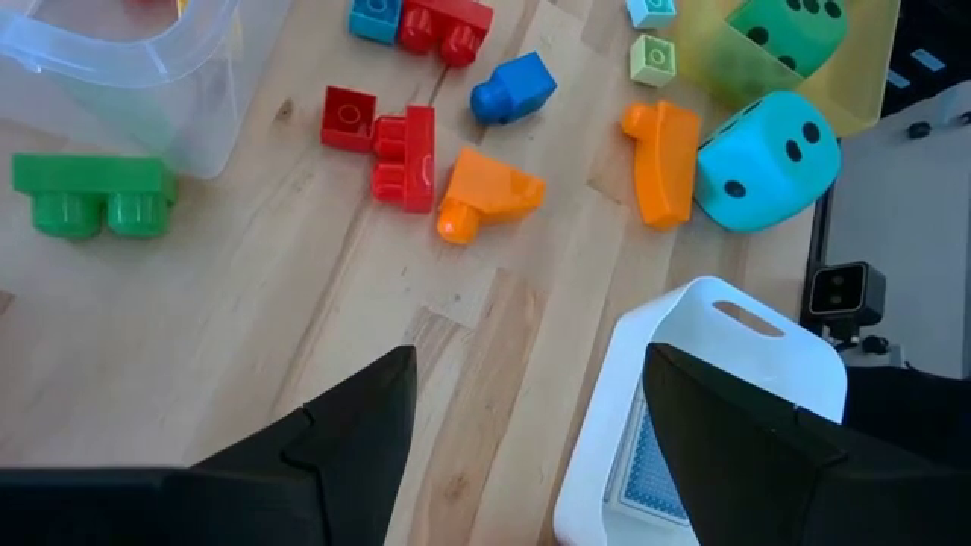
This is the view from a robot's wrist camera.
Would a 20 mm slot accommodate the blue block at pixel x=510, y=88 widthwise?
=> No
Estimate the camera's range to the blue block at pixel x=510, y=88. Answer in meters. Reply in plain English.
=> Along the camera's viewing axis, the blue block at pixel x=510, y=88 is 0.344 m out.
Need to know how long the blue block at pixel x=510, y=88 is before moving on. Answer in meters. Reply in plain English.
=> The maximum extent of the blue block at pixel x=510, y=88 is roughly 0.064 m.
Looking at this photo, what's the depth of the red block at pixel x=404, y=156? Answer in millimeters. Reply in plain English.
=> From the viewpoint of this photo, the red block at pixel x=404, y=156 is 323 mm away.
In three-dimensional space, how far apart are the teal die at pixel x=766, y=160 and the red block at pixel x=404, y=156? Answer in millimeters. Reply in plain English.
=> Straight-line distance, the teal die at pixel x=766, y=160 to the red block at pixel x=404, y=156: 257 mm.
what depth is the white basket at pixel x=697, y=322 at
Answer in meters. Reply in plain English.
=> In camera coordinates, the white basket at pixel x=697, y=322 has a depth of 0.354 m.
